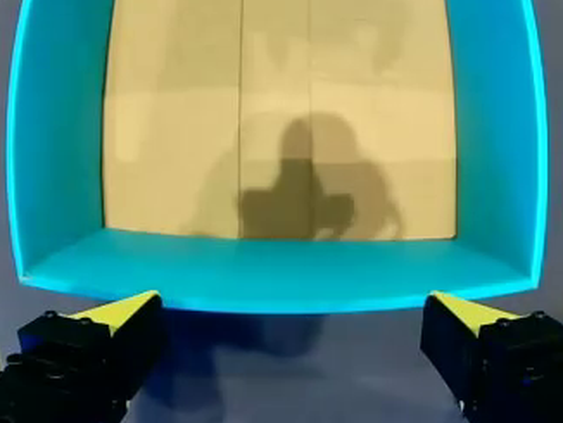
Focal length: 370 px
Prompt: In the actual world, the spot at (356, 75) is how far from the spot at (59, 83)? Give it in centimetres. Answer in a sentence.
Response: Measured in 3D, the distance from the spot at (356, 75) to the spot at (59, 83) is 26.9 cm.

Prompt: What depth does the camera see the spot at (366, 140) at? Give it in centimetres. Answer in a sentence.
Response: The spot at (366, 140) appears at a camera distance of 32.9 cm.

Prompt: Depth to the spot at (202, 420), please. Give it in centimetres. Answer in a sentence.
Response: In this image, the depth of the spot at (202, 420) is roughly 38.5 cm.

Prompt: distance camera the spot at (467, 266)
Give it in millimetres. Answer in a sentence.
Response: Measured from the camera, the spot at (467, 266) is 250 mm away.

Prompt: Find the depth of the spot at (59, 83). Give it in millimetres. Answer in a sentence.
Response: The spot at (59, 83) appears at a camera distance of 251 mm.

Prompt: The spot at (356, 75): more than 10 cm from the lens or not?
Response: Yep.

